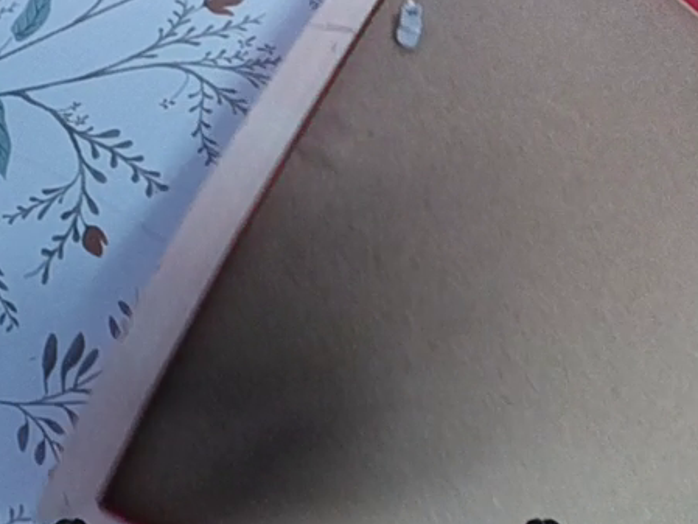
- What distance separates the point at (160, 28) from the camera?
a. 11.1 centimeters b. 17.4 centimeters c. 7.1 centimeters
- b
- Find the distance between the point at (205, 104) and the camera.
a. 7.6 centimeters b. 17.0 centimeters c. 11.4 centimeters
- b
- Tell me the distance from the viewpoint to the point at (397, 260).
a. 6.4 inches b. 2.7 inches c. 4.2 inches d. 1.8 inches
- a
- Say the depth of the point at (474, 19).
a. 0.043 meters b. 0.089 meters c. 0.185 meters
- c
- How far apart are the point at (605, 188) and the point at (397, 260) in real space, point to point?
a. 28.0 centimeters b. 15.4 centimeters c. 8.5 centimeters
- c
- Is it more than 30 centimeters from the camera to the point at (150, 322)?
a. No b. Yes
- a
